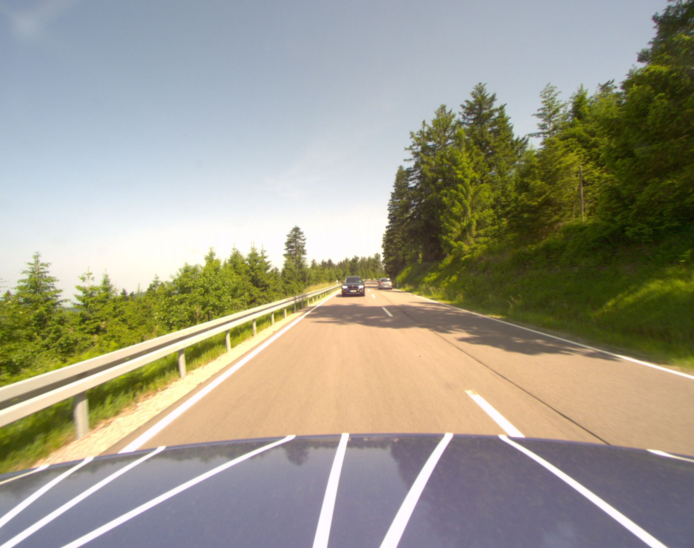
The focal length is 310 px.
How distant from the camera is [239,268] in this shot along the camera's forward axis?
40721mm

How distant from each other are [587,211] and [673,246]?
46.7 feet

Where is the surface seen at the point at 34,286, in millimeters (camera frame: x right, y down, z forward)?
(-20667, 861, 20123)

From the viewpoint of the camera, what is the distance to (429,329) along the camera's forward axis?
9.66 meters

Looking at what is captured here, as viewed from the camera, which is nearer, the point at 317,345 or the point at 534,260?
the point at 317,345

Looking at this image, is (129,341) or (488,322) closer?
(488,322)

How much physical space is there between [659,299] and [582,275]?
3917 millimetres

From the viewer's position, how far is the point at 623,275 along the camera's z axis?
34.4 ft

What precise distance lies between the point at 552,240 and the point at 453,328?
498 inches

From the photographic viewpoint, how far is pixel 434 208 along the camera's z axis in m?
38.4

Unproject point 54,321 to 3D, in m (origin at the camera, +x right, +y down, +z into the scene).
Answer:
(-20.02, 3.27, 20.77)

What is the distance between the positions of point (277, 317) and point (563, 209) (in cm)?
1779

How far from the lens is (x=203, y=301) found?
2576 cm

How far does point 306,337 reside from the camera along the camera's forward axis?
28.6 ft

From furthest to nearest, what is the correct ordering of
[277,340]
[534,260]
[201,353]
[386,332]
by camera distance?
[534,260]
[386,332]
[277,340]
[201,353]

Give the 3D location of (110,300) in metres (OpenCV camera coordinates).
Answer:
(-26.13, 2.92, 33.59)

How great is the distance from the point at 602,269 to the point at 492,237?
662 inches

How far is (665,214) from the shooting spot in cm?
967

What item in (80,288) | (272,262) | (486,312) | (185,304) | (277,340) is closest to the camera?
(277,340)

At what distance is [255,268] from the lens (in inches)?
1689

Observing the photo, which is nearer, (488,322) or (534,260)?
(488,322)

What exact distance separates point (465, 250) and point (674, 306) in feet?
62.4

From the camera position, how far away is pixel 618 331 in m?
8.66
